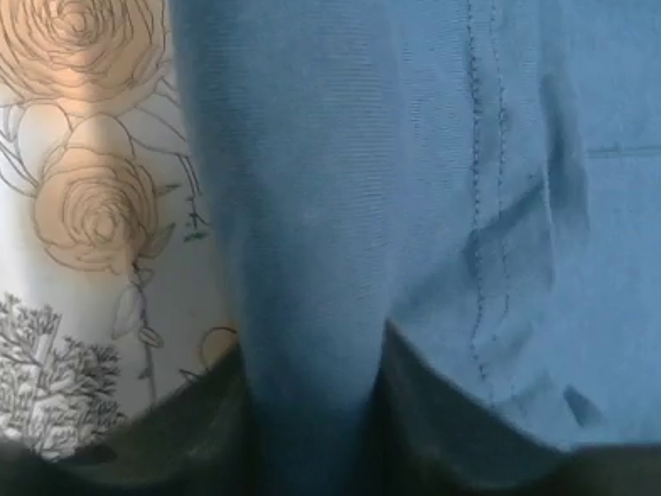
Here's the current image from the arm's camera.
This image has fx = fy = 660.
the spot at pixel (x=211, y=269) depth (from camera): 15.3 cm.
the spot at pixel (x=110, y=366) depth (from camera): 14.4 cm.
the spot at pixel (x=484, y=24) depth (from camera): 16.6 cm.
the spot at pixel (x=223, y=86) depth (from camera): 11.2 cm.
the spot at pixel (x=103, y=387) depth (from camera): 14.3 cm.
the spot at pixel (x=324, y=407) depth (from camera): 11.3 cm.
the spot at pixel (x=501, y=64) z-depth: 16.7 cm.
